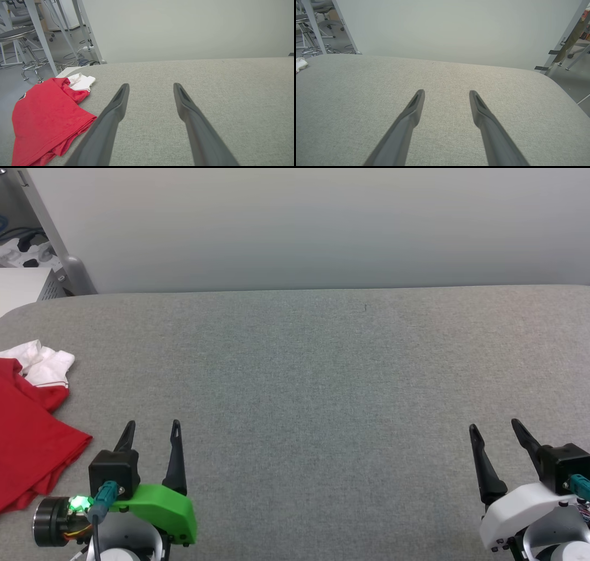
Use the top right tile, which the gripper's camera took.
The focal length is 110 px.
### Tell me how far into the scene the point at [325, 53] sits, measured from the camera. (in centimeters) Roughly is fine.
I'd estimate 105 centimeters.

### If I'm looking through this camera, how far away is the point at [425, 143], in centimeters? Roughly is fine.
20 centimeters from the camera.

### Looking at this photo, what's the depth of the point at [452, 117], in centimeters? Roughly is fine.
The camera is 24 centimeters from the point at [452, 117].

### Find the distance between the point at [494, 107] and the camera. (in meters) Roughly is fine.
The point at [494, 107] sits about 0.27 meters away.

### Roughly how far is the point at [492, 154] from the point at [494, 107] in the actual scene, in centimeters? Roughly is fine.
Around 23 centimeters.

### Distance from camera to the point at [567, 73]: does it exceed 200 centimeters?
No

